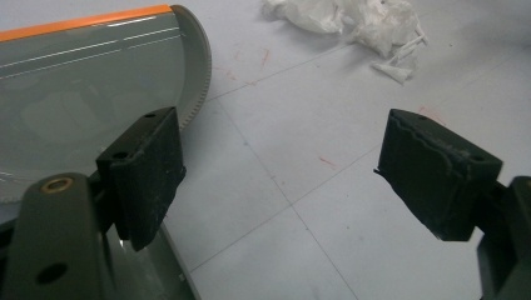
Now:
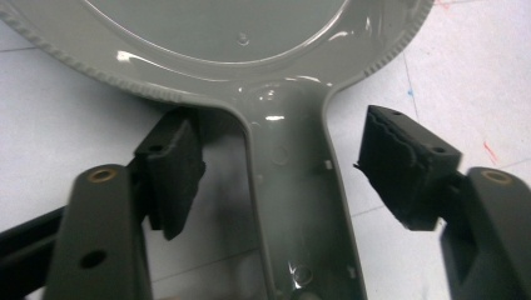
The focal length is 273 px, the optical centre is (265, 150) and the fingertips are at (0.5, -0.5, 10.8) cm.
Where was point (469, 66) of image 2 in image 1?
[286, 113]
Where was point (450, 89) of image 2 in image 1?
[277, 131]
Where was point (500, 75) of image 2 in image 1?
[312, 111]
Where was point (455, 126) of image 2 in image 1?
[291, 154]
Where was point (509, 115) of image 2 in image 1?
[331, 133]
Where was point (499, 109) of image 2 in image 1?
[321, 132]
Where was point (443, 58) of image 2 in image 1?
[264, 113]
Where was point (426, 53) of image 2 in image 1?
[249, 114]
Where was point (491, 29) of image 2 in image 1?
[292, 86]
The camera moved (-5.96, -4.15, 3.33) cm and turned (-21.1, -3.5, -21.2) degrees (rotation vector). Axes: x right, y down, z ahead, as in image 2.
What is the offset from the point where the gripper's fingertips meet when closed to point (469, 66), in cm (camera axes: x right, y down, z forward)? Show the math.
In image 1: (286, 113)
Lens distortion: small
With the camera's turn undone = (286, 113) rotated by (21.1, 3.5, 21.2) degrees = (340, 17)
Shift in x = 340 − 469 = -129 px
Pixels from centre = 340 − 265 = 75 px
Depth = (focal length × move right − pixels from centre × move ahead) / shift = (273 × (-5.96) − 75 × 3.33) / (-129) = (-1627.08 − 249.75) / (-129) = -1876.83 / (-129) = 14.5 cm
Right of the camera = (x − centre x) × depth / focal length = (469 − 265) × 14.5 / 273 = 10.8 cm
Down from the camera = (y − centre y) × depth / focal length = (66 − 150) × 14.5 / 273 = -4.5 cm
Offset = (right, down, depth) − fingertips = (10.8, -4.5, 14.5) − (0.5, -0.5, 10.8) = (10.3, -4.0, 3.7) cm
If I closed now, would that point be between the fingertips? no
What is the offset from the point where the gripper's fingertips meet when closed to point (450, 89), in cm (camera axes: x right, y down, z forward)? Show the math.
In image 1: (277, 131)
Lens distortion: small
With the camera's turn undone = (277, 131) rotated by (21.1, 3.5, 21.2) degrees = (322, 34)
Shift in x = 322 − 450 = -128 px
Pixels from centre = 322 − 265 = 57 px
Depth = (focal length × move right − pixels from centre × move ahead) / shift = (273 × (-5.96) − 57 × 3.33) / (-128) = (-1627.08 − 189.81) / (-128) = -1816.89 / (-128) = 14.2 cm
Right of the camera = (x − centre x) × depth / focal length = (450 − 265) × 14.2 / 273 = 9.6 cm
Down from the camera = (y − centre y) × depth / focal length = (89 − 150) × 14.2 / 273 = -3.2 cm
Offset = (right, down, depth) − fingertips = (9.6, -3.2, 14.2) − (0.5, -0.5, 10.8) = (9.1, -2.7, 3.4) cm
If I closed now, would that point be between the fingertips? no
